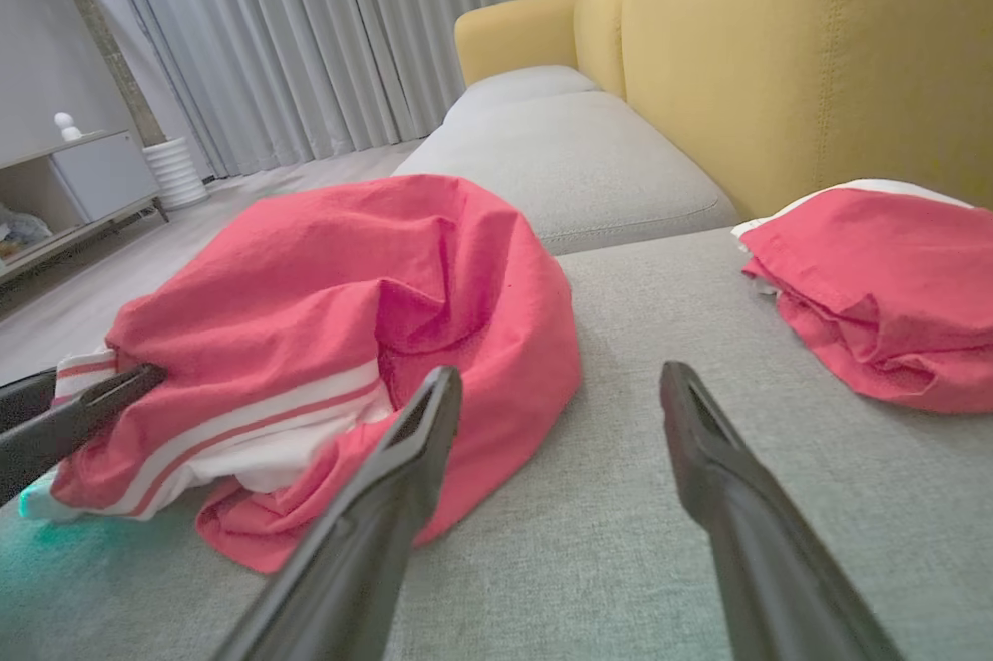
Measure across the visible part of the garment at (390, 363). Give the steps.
Physical size ≈ 18.2 cm
Opposite edges: (126, 408), (574, 333)
Size in the image = √((574 - 126)² + (408 - 333)²) = 454 px
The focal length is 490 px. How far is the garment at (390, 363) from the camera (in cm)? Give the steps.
Depth = focal length × physical size / size in the image = 490 × 18.2 / 454 = 19.6 cm
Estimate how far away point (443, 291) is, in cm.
25.6
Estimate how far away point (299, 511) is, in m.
0.19
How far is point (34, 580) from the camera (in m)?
0.20
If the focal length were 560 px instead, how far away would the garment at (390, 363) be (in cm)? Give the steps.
Depth = focal length × physical size / size in the image = 560 × 18.2 / 454 = 22.4 cm
